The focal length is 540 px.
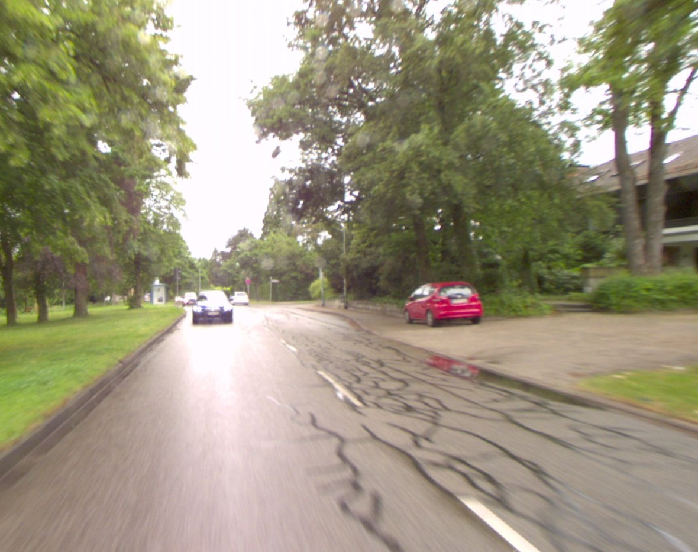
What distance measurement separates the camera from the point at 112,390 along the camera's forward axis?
825cm

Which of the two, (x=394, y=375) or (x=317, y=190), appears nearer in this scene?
(x=394, y=375)

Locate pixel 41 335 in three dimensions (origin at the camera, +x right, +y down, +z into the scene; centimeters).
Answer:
(-1134, 219, 1773)

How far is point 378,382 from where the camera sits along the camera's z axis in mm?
9619

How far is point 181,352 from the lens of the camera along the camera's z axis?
13088 millimetres

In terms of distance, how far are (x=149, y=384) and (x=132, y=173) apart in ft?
58.2

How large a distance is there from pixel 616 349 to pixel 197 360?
9.25 m

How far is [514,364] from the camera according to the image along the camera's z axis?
1216cm

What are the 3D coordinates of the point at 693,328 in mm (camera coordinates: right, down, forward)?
(8224, 1339, 16044)

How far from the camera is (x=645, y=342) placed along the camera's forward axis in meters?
14.3

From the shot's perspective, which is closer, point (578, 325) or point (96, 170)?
point (96, 170)

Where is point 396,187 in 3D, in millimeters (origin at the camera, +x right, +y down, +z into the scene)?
(1175, -2697, 17436)

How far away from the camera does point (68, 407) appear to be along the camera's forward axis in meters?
6.33

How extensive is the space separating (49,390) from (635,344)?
12.7 metres

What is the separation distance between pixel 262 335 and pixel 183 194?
30388 mm

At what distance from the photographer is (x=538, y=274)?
2764 centimetres

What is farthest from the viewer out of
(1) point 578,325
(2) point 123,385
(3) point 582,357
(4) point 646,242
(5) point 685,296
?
(4) point 646,242

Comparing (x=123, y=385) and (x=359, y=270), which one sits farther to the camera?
(x=359, y=270)

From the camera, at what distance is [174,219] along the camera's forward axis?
43714 mm

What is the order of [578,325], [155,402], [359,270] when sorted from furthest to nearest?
[359,270] > [578,325] > [155,402]

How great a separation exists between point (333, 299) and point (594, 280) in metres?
22.8

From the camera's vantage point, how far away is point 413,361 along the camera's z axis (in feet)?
41.1

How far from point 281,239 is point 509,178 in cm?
6152
